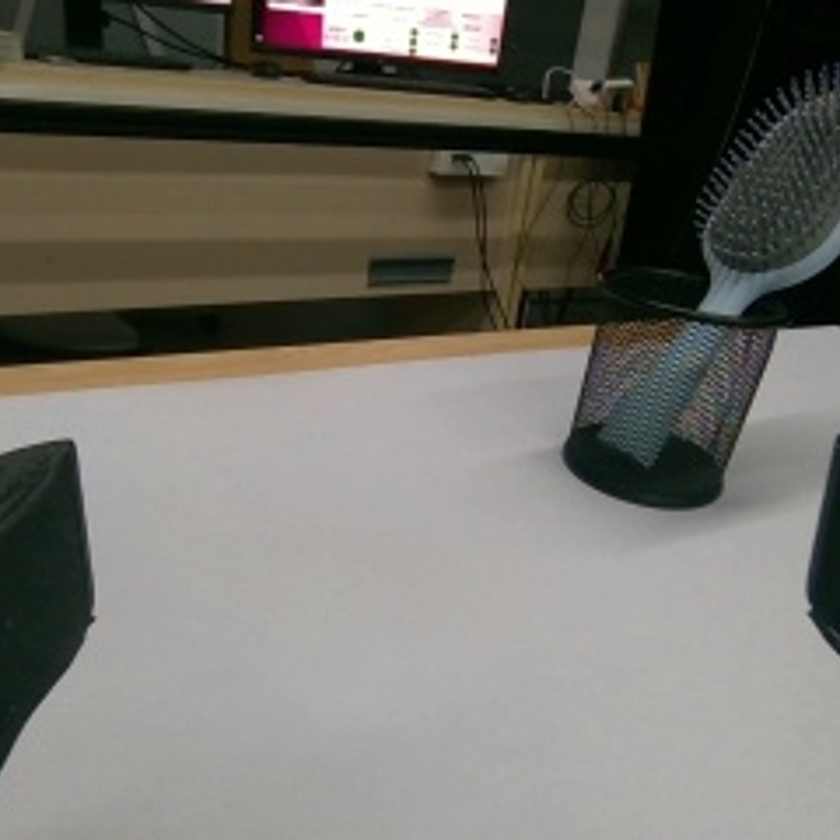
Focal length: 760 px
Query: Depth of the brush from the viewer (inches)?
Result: 14.1 in.
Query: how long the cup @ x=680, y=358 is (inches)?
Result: 4.8 in.
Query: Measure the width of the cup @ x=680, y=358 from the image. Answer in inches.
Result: 2.9 in.
